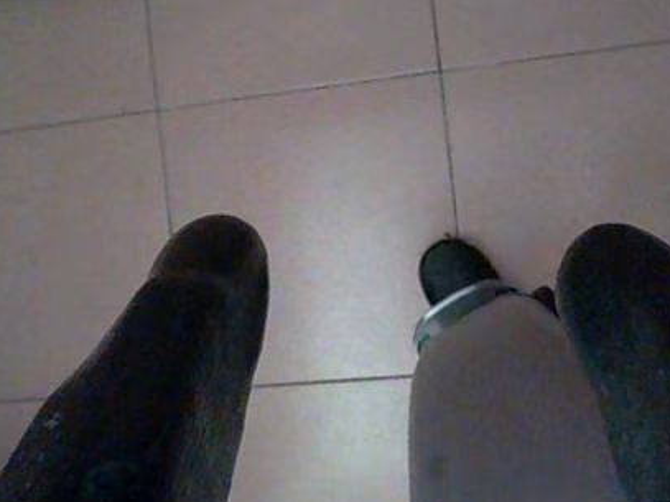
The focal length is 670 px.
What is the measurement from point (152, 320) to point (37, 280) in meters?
0.697

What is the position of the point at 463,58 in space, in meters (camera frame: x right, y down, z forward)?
(0.118, -0.178, 0.597)

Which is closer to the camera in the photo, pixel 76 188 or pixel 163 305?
pixel 163 305

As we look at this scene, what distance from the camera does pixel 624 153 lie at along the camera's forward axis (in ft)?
1.900

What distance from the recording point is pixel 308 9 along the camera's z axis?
61.9cm

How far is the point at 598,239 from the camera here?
0.095m

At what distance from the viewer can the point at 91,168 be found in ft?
2.242

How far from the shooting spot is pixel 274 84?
635mm

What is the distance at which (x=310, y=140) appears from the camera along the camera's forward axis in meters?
0.635

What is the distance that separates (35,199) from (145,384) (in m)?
0.700

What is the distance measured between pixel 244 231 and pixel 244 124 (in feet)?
1.848

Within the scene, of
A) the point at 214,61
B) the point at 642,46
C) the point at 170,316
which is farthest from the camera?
the point at 214,61

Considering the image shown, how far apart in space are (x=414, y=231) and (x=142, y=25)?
336 mm

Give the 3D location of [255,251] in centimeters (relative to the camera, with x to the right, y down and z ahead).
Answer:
(-1.2, 0.0, 10.1)

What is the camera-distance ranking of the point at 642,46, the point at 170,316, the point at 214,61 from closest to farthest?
the point at 170,316 → the point at 642,46 → the point at 214,61

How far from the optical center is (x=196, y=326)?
7.4 cm

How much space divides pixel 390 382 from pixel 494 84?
299 millimetres

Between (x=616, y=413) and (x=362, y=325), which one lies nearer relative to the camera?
(x=616, y=413)

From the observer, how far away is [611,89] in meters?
0.575

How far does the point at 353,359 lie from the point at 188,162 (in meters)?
0.252

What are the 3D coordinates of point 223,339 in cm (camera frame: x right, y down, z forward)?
(-1.3, 1.0, 7.8)

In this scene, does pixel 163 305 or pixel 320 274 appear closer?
pixel 163 305

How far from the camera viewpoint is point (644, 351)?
0.076 meters
